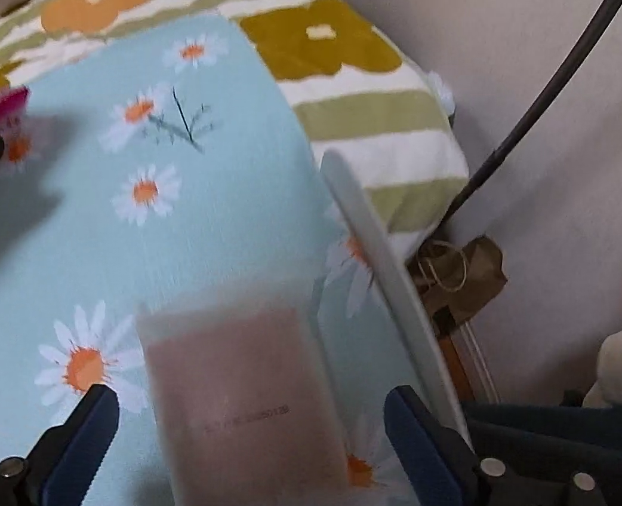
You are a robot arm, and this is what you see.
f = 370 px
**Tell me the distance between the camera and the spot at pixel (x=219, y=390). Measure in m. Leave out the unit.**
0.121

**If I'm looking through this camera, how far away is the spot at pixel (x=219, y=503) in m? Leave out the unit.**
0.102

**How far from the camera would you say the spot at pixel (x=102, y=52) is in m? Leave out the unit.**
0.252

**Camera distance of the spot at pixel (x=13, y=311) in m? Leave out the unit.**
0.148

